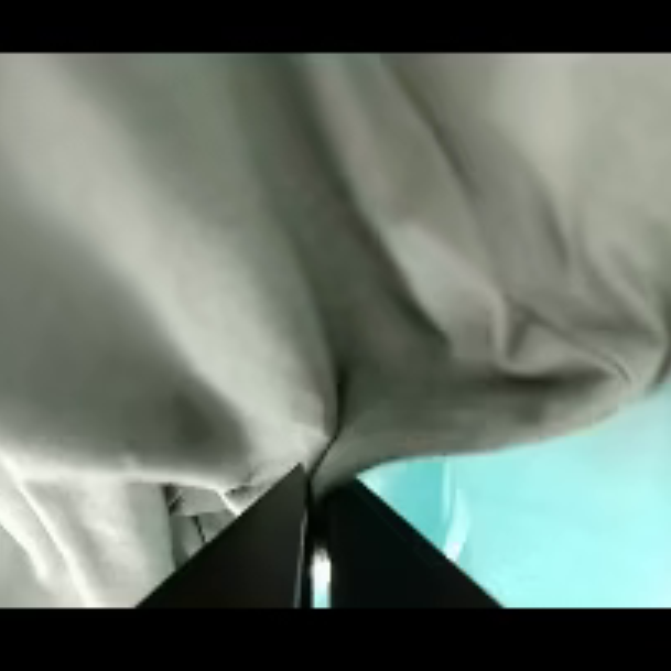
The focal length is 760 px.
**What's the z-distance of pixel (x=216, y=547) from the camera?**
Roughly 12.2 centimetres from the viewpoint.

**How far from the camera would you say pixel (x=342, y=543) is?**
Maybe 13.4 centimetres.

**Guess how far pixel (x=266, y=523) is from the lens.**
Estimated at 13.2 centimetres.

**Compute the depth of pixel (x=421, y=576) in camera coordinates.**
Maybe 11.3 centimetres.

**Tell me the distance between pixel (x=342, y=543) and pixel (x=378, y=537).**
I get 0.9 centimetres.

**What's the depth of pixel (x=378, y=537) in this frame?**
It's 12.9 centimetres away.

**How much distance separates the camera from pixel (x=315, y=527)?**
I'd estimate 13.7 centimetres.

